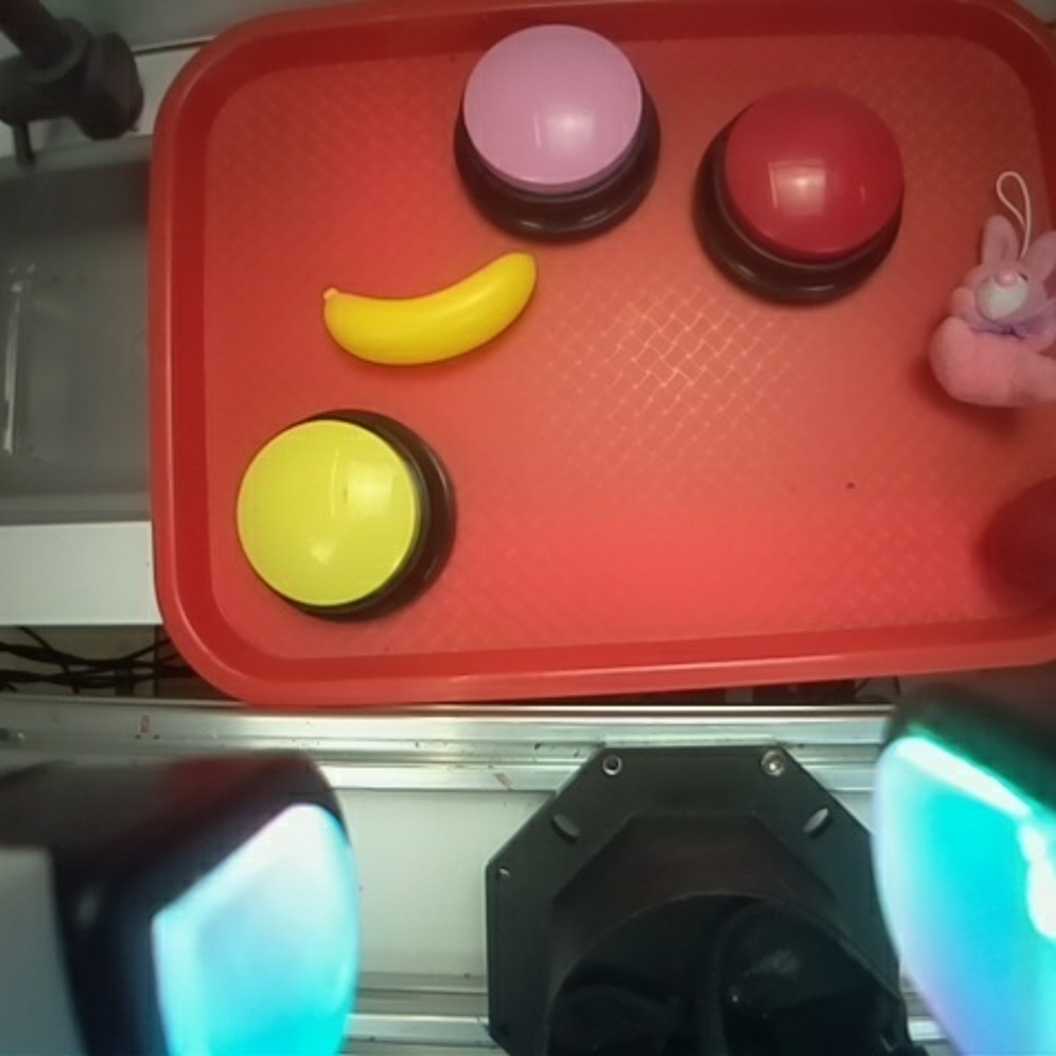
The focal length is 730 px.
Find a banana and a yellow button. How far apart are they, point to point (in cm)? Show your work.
Banana: at (434, 311), depth: about 28.2 cm
Yellow button: at (333, 513), depth: about 27.0 cm
Difference across the image: about 8.7 cm
Depth difference = 28.2 - 27.0 = 1.2 cm
Total distance = sqrt(difference across the image^2 + depth difference^2) = sqrt(8.7^2 + 1.2^2) = 8.8 cm
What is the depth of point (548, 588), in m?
0.305
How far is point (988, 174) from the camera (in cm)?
31.4
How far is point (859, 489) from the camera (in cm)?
30.7
